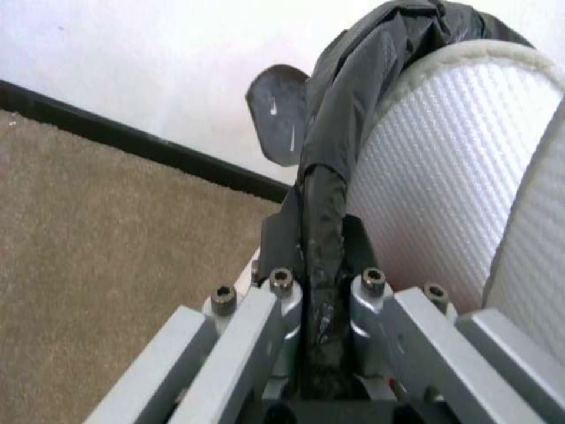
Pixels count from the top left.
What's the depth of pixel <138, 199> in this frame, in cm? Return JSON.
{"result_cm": 52.7}

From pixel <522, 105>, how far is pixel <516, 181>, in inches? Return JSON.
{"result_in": 1.1}

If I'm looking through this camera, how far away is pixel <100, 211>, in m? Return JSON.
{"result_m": 0.493}

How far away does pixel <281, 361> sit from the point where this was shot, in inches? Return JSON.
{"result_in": 3.4}

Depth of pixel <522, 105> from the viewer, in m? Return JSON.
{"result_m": 0.119}

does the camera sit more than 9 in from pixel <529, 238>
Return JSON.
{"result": false}

